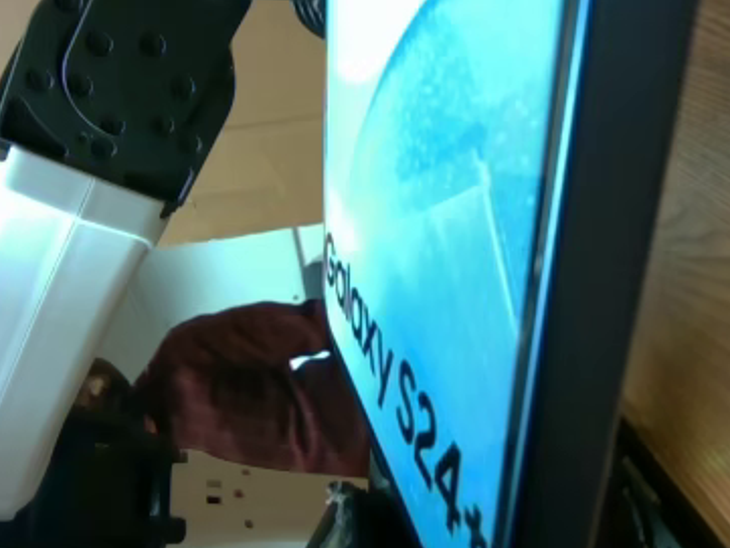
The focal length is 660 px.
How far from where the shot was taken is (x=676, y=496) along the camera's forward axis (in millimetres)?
435

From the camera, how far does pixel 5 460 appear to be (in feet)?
0.898

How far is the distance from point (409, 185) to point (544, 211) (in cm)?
2.8

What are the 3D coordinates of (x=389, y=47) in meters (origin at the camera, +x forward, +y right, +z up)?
(0.074, 0.003, 0.025)

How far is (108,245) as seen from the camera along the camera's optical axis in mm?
224

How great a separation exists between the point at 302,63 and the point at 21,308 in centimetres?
67.7

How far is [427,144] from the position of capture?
0.063 meters

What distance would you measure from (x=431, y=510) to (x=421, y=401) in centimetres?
1.1

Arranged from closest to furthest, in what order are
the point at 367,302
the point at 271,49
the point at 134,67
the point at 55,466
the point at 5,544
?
the point at 367,302, the point at 134,67, the point at 5,544, the point at 55,466, the point at 271,49

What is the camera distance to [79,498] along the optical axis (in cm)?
31.4

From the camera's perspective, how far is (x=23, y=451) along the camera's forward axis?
0.274 m

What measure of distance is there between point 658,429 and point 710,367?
9.6 centimetres

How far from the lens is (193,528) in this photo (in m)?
0.332

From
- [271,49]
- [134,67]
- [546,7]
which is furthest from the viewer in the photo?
[271,49]

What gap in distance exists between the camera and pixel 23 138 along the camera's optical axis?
20.2 centimetres

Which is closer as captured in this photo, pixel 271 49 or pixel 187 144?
pixel 187 144

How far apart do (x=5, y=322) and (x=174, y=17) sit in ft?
0.415

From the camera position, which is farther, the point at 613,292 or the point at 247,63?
the point at 247,63

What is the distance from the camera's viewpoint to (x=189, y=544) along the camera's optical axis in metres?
0.329

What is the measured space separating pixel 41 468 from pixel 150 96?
0.177 metres

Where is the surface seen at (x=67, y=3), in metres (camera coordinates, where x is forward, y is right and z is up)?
(0.182, -0.079, 0.072)

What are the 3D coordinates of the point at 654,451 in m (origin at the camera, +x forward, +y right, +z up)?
(0.466, 0.214, -0.131)

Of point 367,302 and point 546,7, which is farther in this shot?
point 367,302
